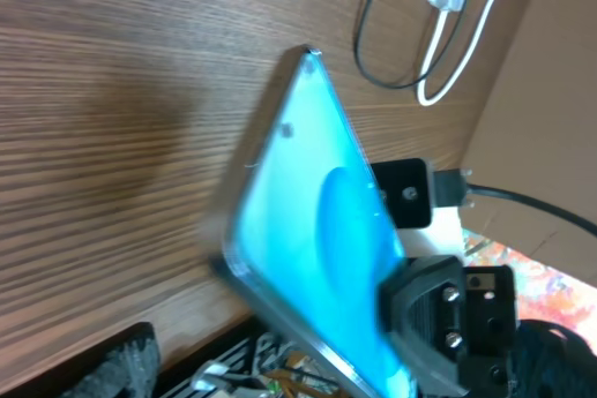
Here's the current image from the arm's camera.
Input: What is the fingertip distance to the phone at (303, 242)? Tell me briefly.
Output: The distance from the fingertips to the phone at (303, 242) is 1.1 inches.
